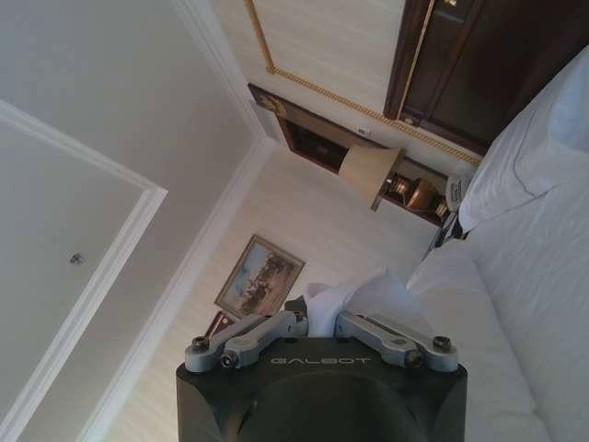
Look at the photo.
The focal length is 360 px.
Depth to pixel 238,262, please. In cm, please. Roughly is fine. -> 368cm
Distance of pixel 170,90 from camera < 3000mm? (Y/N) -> Y
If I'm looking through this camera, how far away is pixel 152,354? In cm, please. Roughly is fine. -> 365cm
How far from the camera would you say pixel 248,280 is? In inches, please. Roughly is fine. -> 143in
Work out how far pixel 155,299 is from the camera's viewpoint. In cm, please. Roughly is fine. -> 360cm
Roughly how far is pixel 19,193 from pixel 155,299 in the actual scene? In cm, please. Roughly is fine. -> 194cm
